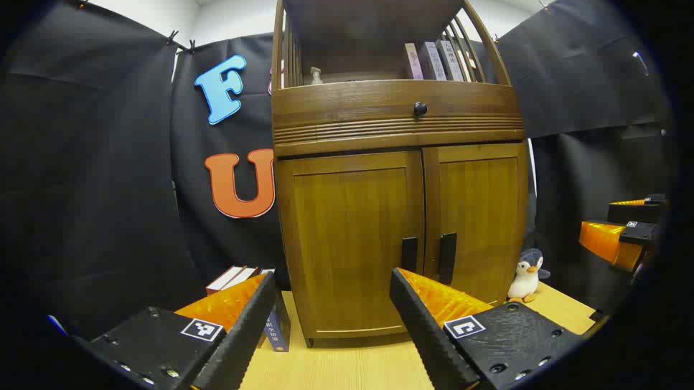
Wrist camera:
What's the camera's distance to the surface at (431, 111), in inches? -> 15.5 in
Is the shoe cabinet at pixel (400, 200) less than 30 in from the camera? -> yes
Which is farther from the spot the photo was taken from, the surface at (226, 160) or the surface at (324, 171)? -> the surface at (226, 160)
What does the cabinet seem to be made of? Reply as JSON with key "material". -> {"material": "wood"}
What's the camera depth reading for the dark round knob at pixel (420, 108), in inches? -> 14.9 in
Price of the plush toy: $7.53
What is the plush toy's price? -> $7.53
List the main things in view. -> Cabinet, hanging letters, penguin plush, books or boxes, black curtains, gripper parts
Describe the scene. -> A tall brown cabinet with two closed doors and a drawer stands on a pale yellow surface in front of black curtains. Colourful letters hang on the left, a penguin plush sits on the right, and some books or boxes are on top of the cabinet and beside it. Dark gripper fingers with orange parts and printed markers reach in from the bottom.
